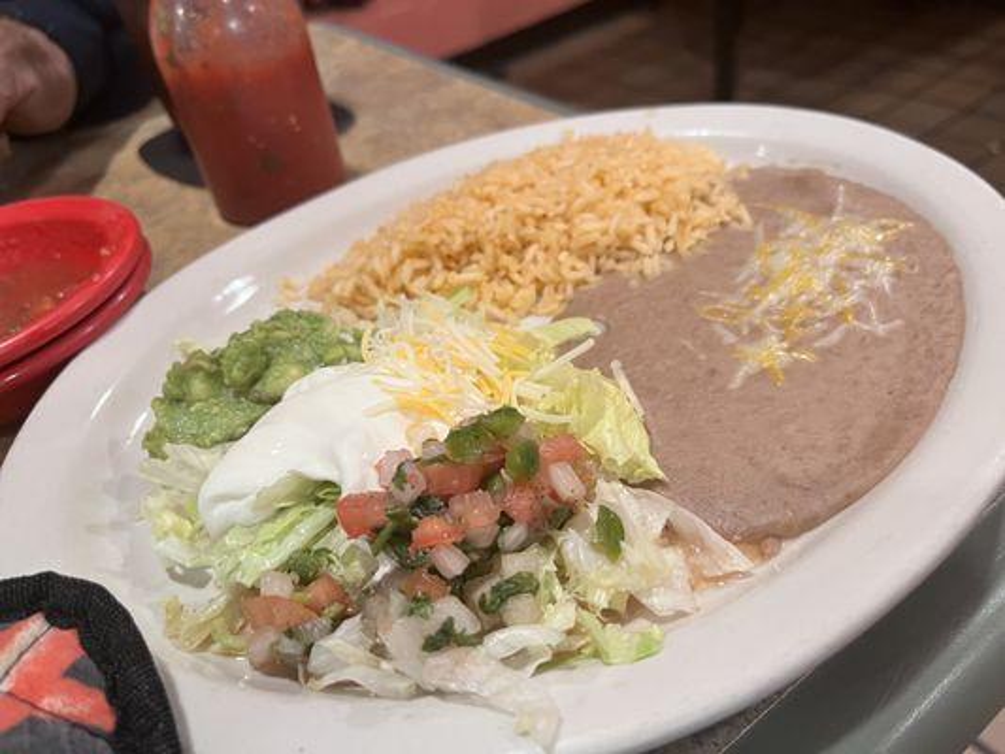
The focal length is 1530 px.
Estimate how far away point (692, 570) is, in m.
0.36
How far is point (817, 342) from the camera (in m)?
0.41
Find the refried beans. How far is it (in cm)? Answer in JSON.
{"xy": [817, 402], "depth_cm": 39.0}
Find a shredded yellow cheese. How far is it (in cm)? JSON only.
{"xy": [457, 362], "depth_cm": 40.3}
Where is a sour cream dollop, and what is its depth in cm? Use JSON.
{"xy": [304, 445], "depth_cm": 38.3}
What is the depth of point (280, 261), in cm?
51.1
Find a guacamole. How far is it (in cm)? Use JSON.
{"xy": [244, 377], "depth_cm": 42.3}
